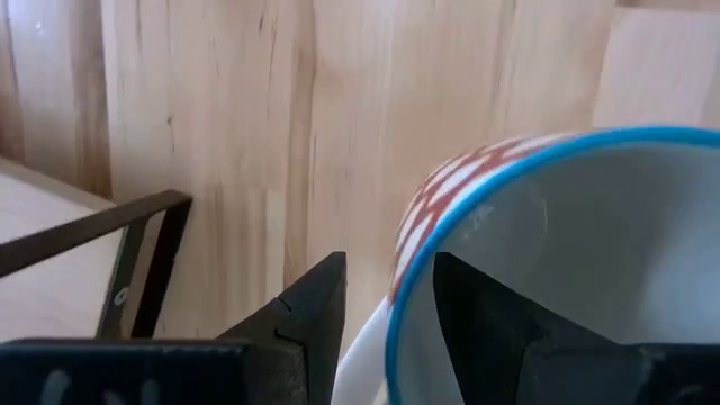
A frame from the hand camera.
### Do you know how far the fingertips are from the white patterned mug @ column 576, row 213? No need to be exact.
about 10cm

